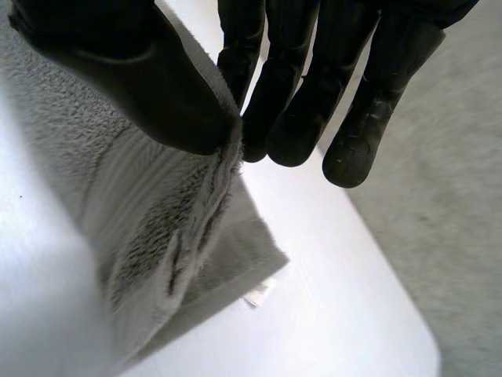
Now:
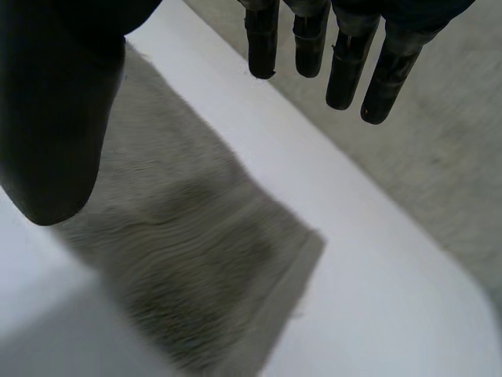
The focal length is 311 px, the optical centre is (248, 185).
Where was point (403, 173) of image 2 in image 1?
[392, 222]
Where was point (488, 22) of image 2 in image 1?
[492, 111]
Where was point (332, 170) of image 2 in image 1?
[328, 203]
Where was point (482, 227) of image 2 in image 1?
[451, 288]
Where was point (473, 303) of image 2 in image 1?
[424, 353]
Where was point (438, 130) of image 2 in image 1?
[430, 192]
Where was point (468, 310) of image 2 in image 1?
[417, 357]
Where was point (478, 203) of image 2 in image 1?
[451, 265]
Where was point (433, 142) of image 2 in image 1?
[424, 202]
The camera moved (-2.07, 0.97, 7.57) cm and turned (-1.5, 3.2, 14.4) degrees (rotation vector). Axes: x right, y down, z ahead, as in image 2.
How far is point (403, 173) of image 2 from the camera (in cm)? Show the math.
In image 1: (392, 222)
Lens distortion: small
Corrected for the turn = (392, 222) rotated by (1.5, -3.2, -14.4) degrees = (375, 179)
Parallax in x = 375 − 403 = -28 px
Pixels from centre = 375 − 248 = 127 px
Depth = (focal length × move right − pixels from centre × move ahead) / parallax = (311 × (-2.07) − 127 × 7.57) / (-28) = (-643.77 − 961.39) / (-28) = -1605.16 / (-28) = 57.3 cm
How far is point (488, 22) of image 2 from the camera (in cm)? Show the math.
In image 1: (492, 111)
Lens distortion: small
Corrected for the turn = (492, 111) rotated by (1.5, -3.2, -14.4) degrees = (441, 51)
Parallax in x = 441 − 488 = -47 px
Pixels from centre = 441 − 248 = 193 px
Depth = (focal length × move right − pixels from centre × move ahead) / parallax = (311 × (-2.07) − 193 × 7.57) / (-47) = (-643.77 − 1461.01) / (-47) = -2104.78 / (-47) = 44.8 cm
